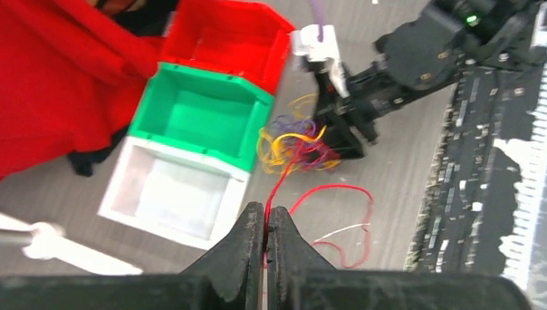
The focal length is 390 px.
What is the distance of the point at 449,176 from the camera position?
0.548 metres

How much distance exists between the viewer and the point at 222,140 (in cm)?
62.2

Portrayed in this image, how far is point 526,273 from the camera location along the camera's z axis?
49.6cm

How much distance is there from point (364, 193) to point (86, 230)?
1.456 ft

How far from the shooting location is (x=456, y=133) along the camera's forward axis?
56.2 cm

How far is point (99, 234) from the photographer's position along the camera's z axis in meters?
0.621

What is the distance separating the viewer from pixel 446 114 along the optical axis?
574mm

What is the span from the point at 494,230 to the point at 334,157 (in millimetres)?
233

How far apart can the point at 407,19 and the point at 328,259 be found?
1.288 ft

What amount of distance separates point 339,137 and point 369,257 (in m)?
0.184

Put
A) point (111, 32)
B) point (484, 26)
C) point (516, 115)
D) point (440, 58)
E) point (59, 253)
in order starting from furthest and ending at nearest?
1. point (59, 253)
2. point (516, 115)
3. point (111, 32)
4. point (484, 26)
5. point (440, 58)

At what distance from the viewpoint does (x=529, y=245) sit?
1.653 feet

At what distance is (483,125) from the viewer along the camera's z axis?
1.826 ft

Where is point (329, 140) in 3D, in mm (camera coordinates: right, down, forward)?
(68, -17, 482)

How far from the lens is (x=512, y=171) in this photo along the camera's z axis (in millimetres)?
531

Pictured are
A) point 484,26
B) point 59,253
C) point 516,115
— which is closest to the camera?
point 484,26

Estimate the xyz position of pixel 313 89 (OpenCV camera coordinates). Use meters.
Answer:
(0.063, -0.103, 0.620)

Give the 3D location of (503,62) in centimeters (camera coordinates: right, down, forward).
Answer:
(33.3, -13.3, 56.7)

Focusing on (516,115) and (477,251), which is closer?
(477,251)

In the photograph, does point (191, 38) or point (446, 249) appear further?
point (191, 38)

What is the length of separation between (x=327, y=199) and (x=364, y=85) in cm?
20.9

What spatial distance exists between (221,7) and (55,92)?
0.276 meters

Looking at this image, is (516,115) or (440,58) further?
(516,115)
